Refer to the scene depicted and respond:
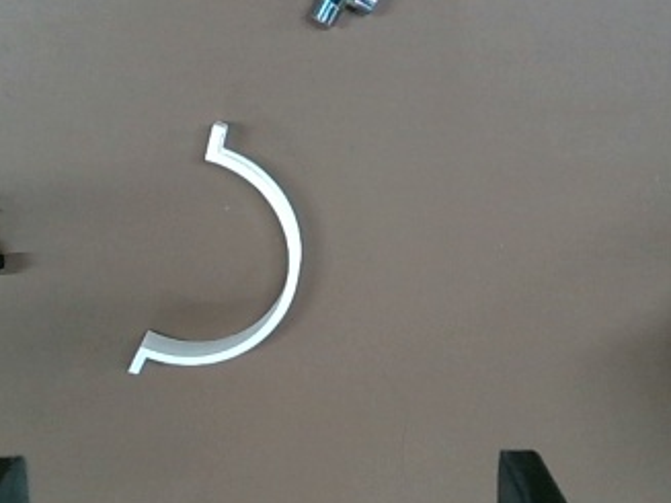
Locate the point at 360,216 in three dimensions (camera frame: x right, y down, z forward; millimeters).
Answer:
(17, -26, 572)

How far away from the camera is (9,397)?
0.610 m

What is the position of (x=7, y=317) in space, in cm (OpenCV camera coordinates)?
(-24.4, 4.8, 59.2)

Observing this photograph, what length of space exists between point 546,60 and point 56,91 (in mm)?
343

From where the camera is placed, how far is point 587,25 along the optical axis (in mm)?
534

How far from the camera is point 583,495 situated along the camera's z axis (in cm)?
63.1

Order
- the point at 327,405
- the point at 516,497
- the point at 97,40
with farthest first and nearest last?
the point at 327,405 > the point at 97,40 > the point at 516,497

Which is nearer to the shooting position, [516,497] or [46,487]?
[516,497]

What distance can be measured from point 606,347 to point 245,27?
0.350 meters

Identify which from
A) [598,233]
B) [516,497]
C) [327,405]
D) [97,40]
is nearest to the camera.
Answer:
[516,497]

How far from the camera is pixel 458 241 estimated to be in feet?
1.891

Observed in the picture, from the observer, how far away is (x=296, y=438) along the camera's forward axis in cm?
61.9

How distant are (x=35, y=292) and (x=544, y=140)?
385 millimetres

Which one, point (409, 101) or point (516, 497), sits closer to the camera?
point (516, 497)

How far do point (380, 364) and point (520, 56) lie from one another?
0.244 metres

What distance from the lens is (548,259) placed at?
58.0 cm

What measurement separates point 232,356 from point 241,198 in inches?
4.50

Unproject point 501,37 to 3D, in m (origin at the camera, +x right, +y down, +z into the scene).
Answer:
(0.114, -0.147, 0.537)

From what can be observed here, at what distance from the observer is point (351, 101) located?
1.800 ft

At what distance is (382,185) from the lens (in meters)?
0.565

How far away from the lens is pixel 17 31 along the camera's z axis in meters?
0.535

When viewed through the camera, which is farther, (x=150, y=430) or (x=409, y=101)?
(x=150, y=430)

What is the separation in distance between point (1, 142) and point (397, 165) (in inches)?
11.13
